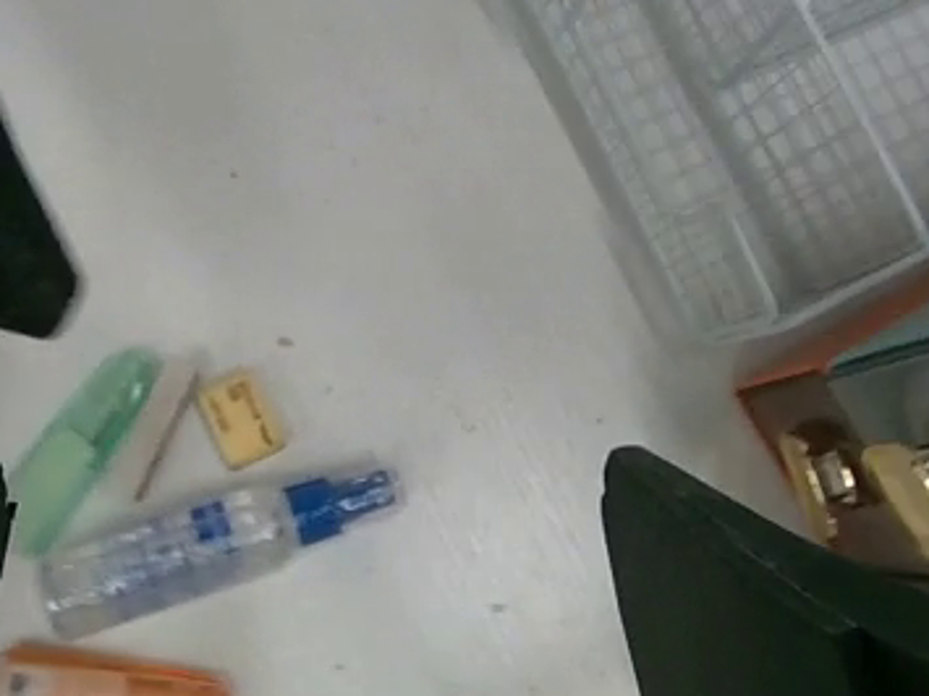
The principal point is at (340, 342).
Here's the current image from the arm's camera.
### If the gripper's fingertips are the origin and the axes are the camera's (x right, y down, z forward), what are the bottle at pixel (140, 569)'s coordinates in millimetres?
[-65, 60, 214]

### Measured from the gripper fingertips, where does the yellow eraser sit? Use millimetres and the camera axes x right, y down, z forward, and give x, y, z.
[-30, 12, 236]

